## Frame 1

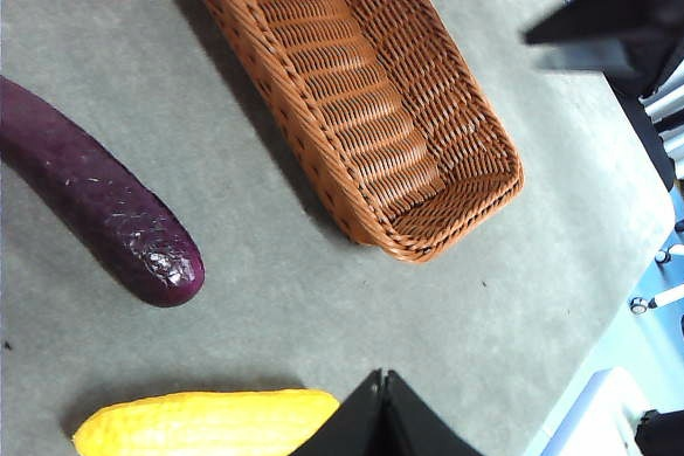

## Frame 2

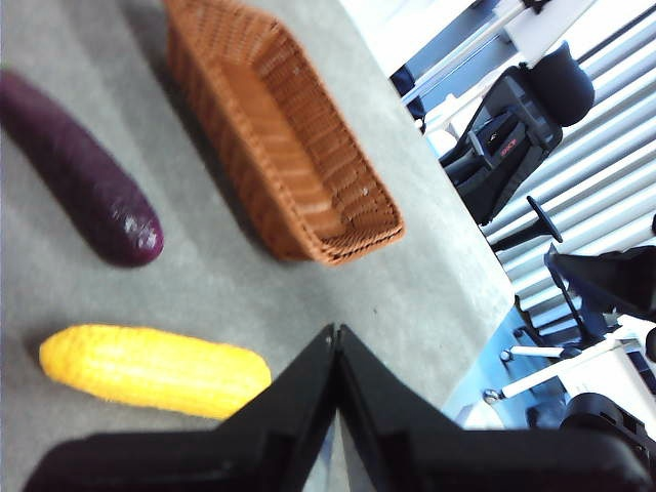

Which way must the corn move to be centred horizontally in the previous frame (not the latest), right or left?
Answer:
right
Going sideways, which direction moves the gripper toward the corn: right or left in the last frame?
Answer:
left
